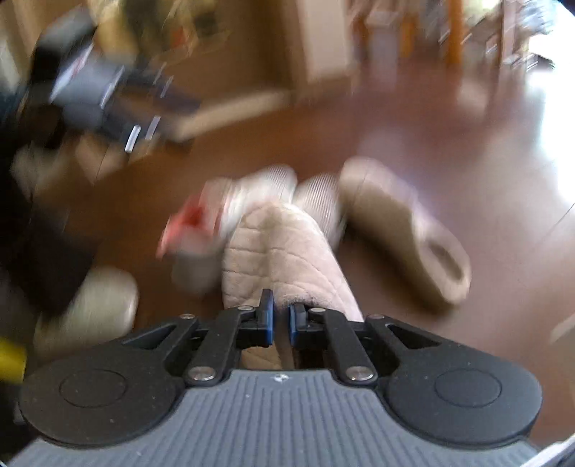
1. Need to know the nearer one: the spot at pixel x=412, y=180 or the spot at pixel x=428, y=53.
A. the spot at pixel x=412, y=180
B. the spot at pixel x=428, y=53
A
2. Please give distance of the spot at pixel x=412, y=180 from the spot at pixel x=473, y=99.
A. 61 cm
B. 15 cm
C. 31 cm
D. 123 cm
A
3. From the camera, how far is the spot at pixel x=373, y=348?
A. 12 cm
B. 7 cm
B
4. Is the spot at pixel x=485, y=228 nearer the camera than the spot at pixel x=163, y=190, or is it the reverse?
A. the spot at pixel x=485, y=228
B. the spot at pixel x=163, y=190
A
